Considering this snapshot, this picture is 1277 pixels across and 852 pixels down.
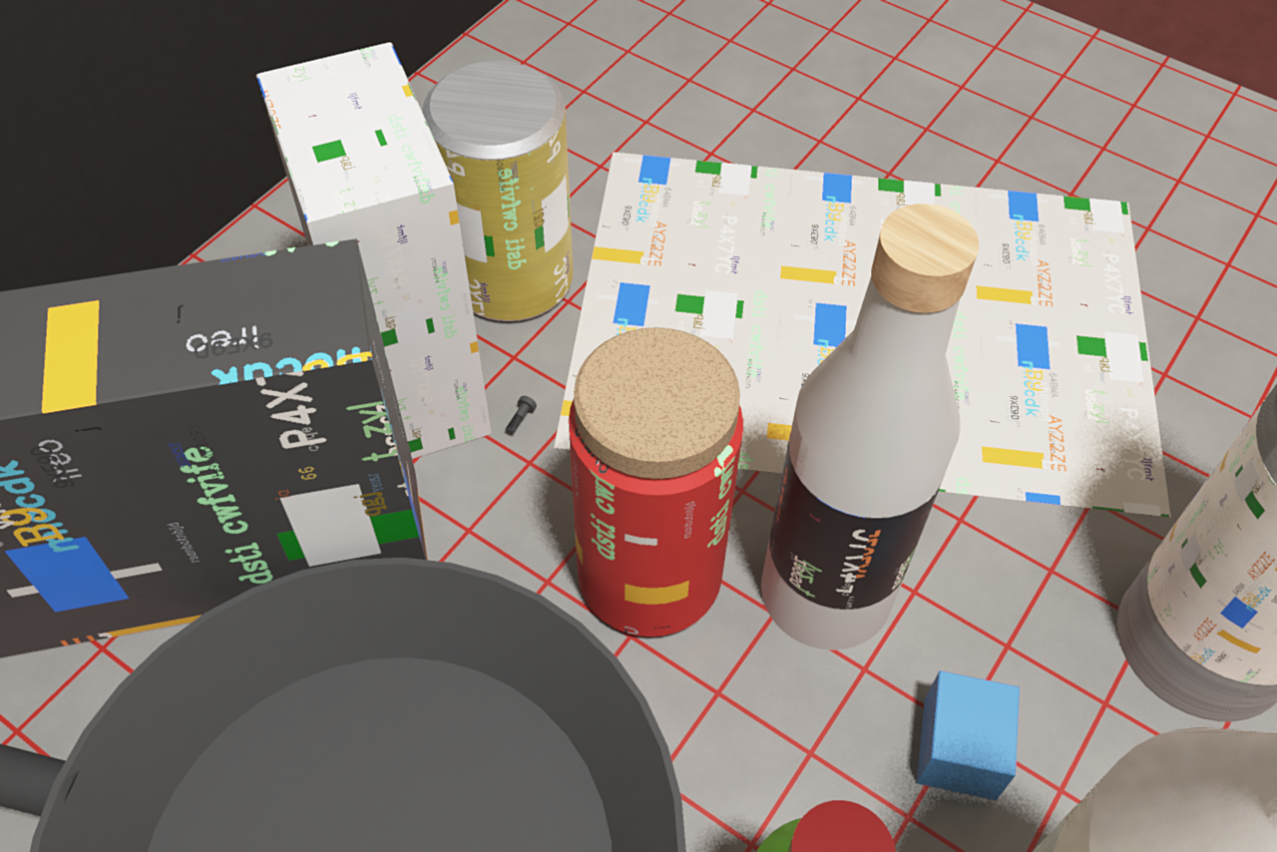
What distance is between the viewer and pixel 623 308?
663mm

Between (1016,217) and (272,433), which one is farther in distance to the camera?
(1016,217)

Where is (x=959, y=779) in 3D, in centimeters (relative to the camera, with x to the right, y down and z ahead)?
(13.0, 14.3, 50.5)

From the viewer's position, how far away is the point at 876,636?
1.827 ft

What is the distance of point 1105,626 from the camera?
1.840 feet

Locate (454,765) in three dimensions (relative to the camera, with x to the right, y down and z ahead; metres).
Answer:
(-0.076, 0.141, 0.517)

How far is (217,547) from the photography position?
1.678ft

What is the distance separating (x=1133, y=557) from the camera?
0.581 metres

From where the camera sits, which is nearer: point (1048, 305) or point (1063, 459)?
point (1063, 459)

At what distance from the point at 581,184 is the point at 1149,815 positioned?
0.498 m

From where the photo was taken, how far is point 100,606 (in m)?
0.529

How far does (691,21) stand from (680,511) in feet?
1.464

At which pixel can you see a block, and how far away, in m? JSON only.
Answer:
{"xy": [969, 735], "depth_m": 0.498}

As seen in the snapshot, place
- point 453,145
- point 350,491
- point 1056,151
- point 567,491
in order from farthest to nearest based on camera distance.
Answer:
1. point 1056,151
2. point 567,491
3. point 453,145
4. point 350,491

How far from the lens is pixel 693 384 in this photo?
0.455 m

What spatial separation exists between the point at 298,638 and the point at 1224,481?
374mm

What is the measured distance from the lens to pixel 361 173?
47.8cm

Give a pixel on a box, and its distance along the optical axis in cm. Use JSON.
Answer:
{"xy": [396, 222], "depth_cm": 48.1}

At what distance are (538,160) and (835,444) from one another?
8.53 inches
